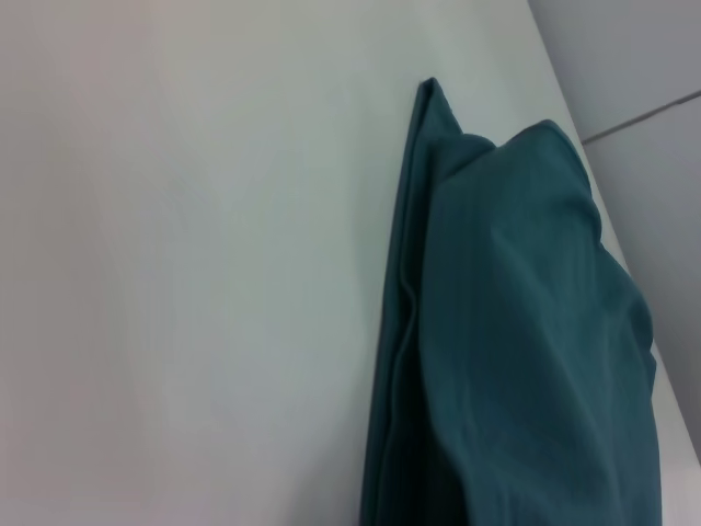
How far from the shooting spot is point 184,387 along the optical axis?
0.541ft

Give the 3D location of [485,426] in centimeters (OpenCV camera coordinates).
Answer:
(5.1, 5.7, 24.1)

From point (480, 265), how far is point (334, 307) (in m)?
0.070

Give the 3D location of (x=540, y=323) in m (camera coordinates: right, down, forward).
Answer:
(0.076, 0.022, 0.257)

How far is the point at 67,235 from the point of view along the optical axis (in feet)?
0.498

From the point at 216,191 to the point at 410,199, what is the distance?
127mm

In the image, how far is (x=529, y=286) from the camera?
0.266 meters

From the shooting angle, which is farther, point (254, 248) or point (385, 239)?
point (385, 239)

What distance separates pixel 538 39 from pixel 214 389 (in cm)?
67.2

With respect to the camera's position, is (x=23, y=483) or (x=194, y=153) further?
(x=194, y=153)

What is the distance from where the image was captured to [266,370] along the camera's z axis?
7.54 inches

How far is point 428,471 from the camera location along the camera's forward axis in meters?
0.234

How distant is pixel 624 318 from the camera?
37.0cm

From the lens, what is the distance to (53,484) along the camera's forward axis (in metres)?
0.130

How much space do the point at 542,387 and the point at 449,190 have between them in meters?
0.097

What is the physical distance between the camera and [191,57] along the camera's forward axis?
0.700ft

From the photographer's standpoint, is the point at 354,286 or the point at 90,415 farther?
the point at 354,286

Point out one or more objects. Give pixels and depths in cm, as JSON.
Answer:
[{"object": "shirt", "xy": [515, 330], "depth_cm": 25.6}]
